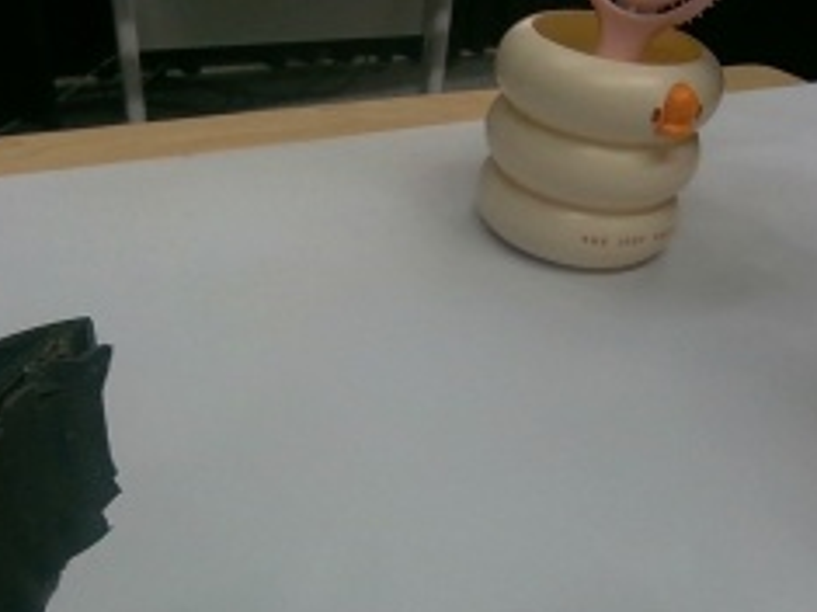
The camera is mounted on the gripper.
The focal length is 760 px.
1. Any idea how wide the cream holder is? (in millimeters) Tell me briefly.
Something like 99 mm.
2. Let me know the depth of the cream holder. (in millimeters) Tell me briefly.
I'd estimate 318 mm.
